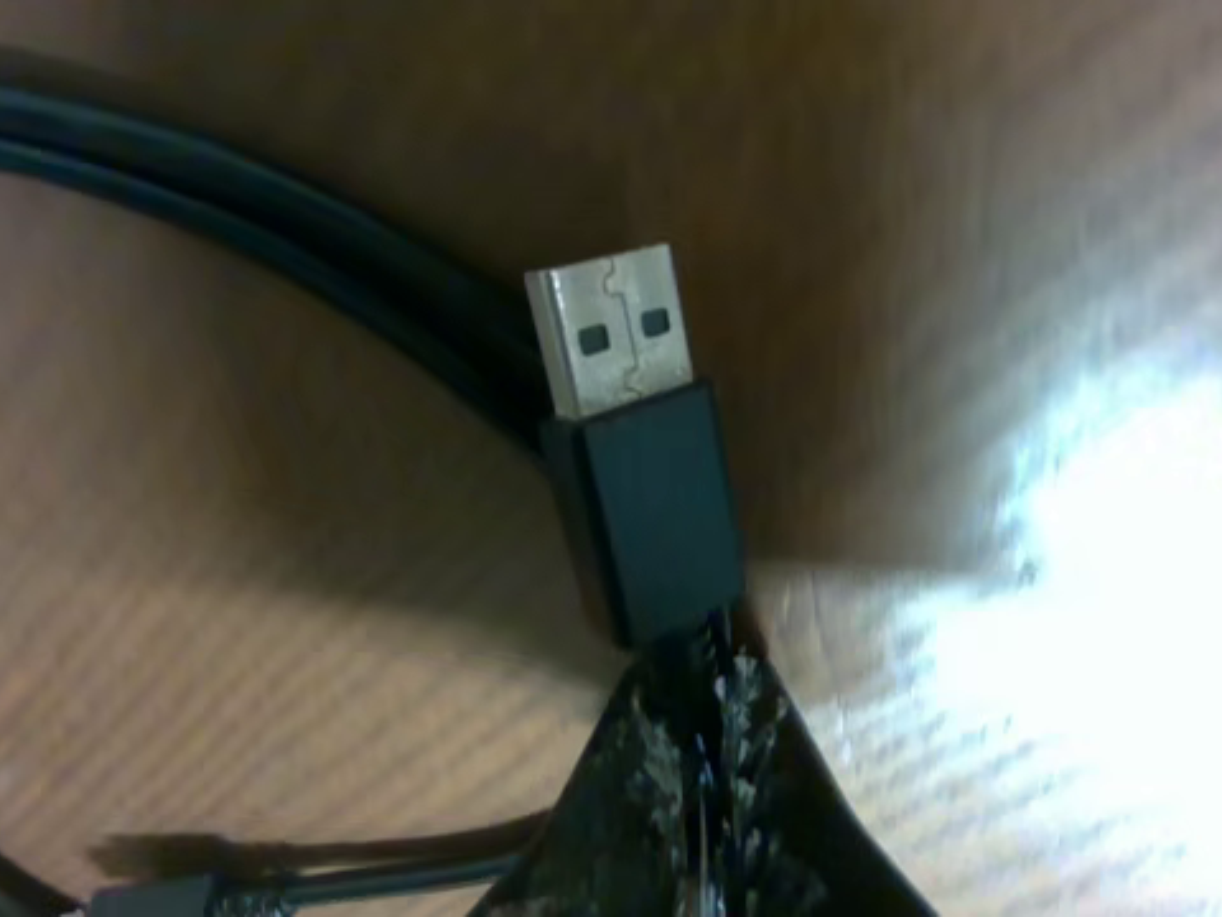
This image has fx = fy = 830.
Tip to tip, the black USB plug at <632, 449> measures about 34mm.
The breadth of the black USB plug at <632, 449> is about 15mm.
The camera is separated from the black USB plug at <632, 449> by 72mm.
